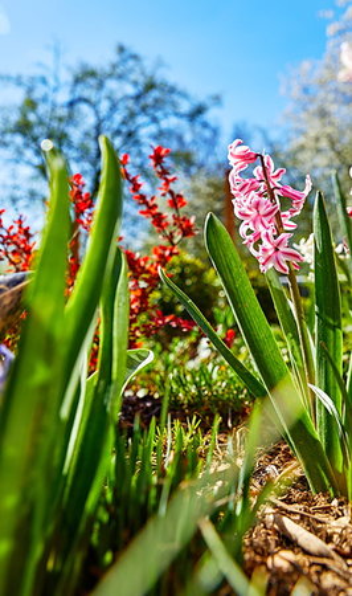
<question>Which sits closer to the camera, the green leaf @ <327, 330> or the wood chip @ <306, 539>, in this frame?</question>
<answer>The wood chip sits closer.</answer>
